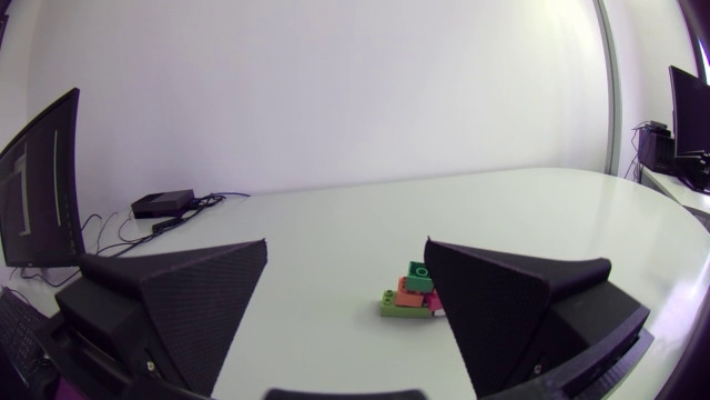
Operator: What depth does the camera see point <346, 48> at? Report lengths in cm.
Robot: 68.4 cm.
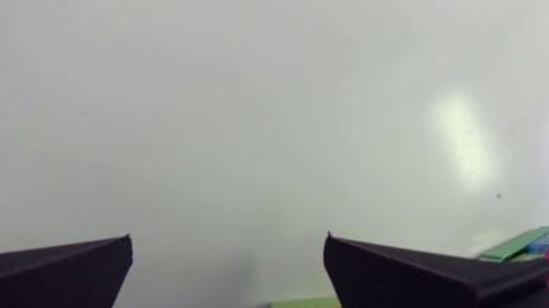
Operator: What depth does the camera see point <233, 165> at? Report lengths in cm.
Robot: 15.8 cm.
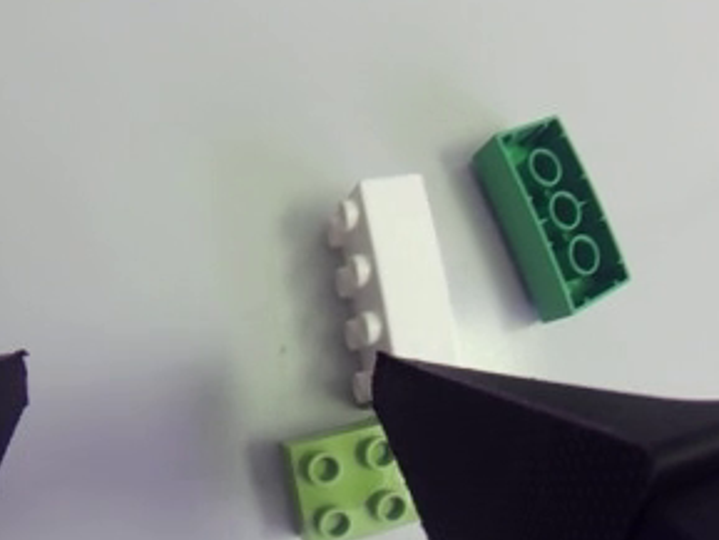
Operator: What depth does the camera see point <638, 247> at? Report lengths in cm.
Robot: 21.6 cm.
